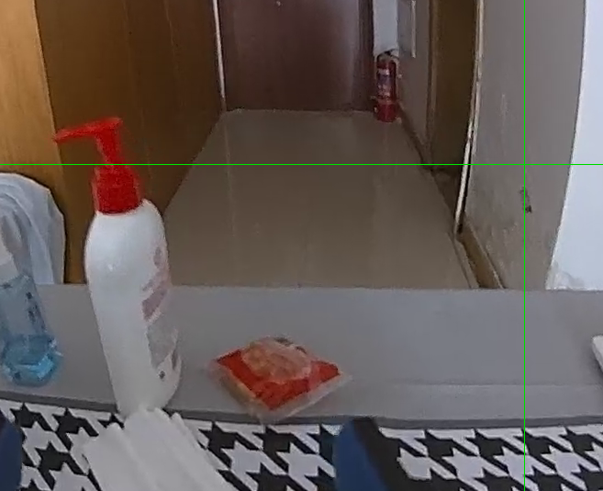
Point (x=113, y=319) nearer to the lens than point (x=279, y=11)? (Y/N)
Y
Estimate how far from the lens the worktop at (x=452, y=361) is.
Looks like 0.42 m.
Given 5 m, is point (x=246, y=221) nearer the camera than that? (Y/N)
Y
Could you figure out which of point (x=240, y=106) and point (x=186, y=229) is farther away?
It would be point (x=240, y=106).
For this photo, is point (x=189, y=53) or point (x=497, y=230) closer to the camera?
Pretty sure it's point (x=497, y=230).
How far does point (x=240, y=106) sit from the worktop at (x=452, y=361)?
Around 3.57 m.
